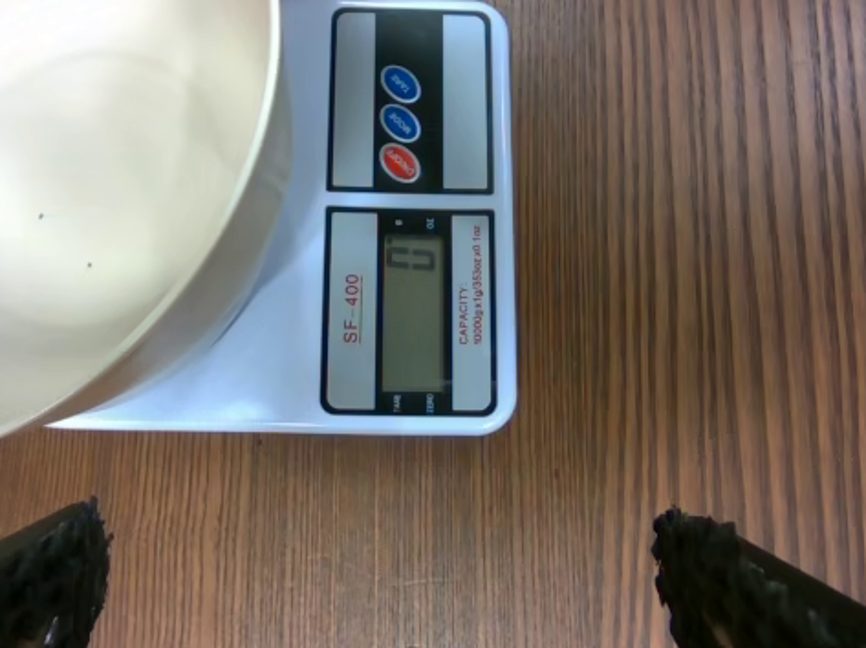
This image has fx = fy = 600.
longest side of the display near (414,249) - 51 millimeters
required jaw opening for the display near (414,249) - 19 millimeters
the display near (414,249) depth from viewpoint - 196 millimeters
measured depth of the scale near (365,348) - 191 millimeters
